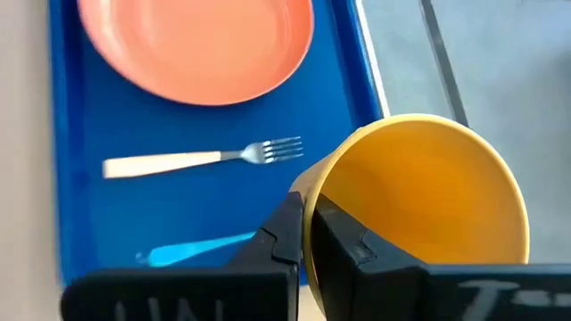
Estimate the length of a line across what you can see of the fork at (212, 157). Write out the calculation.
Physical span ~ 21.2 cm
Edge pixels: (104, 171), (301, 147)
Apparent span = sqrt((301 - 104)**2 + (171 - 147)**2) = 198 px
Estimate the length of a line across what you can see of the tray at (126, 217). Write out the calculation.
Physical span ~ 32.7 cm
Edge pixels: (55, 141), (357, 127)
Apparent span = sqrt((357 - 55)**2 + (141 - 127)**2) = 302 px
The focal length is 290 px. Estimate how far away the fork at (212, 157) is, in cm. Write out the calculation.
Distance = focal length * physical span / apparent span = 290 * 21.2 / 198 = 31.1 cm
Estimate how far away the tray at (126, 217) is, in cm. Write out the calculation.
Distance = focal length * physical span / apparent span = 290 * 32.7 / 302 = 31.4 cm
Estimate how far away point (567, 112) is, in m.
1.657
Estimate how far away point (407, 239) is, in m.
0.141
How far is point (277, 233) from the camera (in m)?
0.072
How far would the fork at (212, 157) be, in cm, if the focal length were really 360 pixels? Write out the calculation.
Distance = focal length * physical span / apparent span = 360 * 21.2 / 198 = 38.5 cm
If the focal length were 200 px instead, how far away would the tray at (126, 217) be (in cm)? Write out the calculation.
Distance = focal length * physical span / apparent span = 200 * 32.7 / 302 = 21.7 cm
